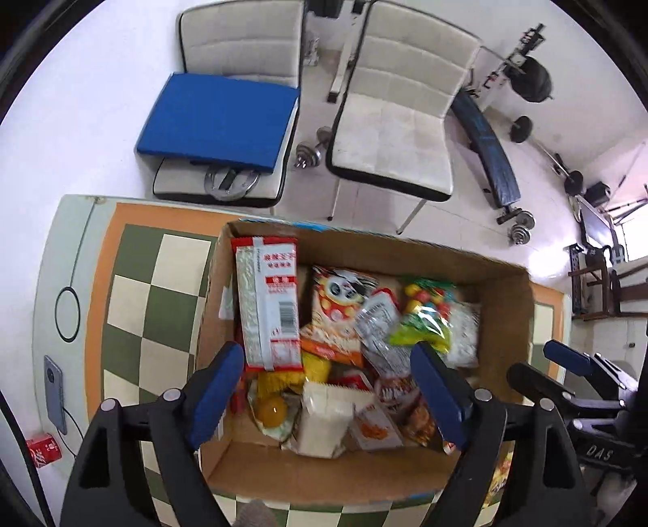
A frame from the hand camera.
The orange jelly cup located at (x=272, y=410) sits 23 centimeters from the camera.
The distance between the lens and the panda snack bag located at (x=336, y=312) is 25 centimeters.
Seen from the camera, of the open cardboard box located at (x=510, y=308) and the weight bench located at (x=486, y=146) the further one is the weight bench.
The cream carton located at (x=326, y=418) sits 21 centimeters from the camera.
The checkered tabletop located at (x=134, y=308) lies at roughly 26 centimeters from the camera.
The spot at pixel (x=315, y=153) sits 102 centimeters from the camera.
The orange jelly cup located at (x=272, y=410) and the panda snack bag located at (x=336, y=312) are 13 centimeters apart.
